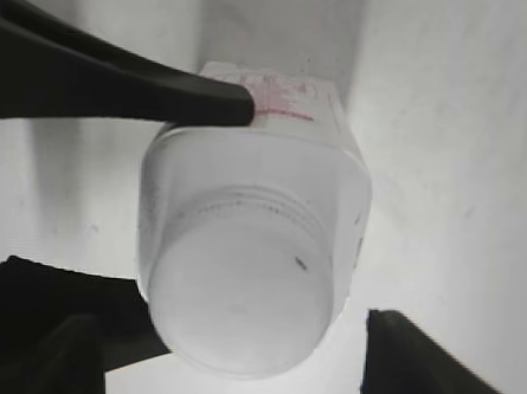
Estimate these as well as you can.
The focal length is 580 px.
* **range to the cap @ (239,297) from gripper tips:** 0.012 m
